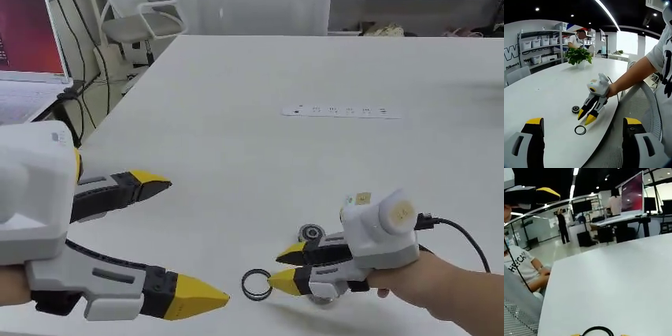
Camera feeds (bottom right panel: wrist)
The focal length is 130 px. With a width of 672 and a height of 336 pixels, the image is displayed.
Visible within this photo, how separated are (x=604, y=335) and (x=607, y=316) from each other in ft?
0.12

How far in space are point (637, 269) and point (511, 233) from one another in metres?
5.48

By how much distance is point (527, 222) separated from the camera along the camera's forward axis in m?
4.67

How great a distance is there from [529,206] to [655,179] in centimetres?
450.4

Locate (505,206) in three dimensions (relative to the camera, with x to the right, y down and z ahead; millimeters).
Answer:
(-183, -108, 225)

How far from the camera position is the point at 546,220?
4.74m

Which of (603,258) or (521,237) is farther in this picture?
(521,237)

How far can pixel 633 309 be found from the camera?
171 millimetres

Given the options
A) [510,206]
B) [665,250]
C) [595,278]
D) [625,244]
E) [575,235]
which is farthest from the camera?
[575,235]

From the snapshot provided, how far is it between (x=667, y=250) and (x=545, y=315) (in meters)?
0.41

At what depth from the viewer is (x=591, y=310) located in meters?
0.19

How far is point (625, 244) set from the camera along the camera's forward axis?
52.6 centimetres

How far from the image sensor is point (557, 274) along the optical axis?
0.39 meters

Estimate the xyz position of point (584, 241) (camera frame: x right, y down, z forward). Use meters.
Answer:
(-0.111, -0.327, 3.844)

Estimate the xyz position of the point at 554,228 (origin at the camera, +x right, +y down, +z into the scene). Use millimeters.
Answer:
(-1315, -941, 4838)

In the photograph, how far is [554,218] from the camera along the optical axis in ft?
15.65

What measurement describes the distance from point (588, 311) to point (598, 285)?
79 mm

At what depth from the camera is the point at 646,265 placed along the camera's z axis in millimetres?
304

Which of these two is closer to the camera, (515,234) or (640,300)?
(640,300)

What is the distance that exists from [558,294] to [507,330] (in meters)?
0.14

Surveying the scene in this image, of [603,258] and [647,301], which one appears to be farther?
[603,258]

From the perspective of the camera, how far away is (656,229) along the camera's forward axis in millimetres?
1809

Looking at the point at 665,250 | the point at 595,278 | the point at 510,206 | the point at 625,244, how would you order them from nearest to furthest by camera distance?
the point at 510,206, the point at 595,278, the point at 665,250, the point at 625,244
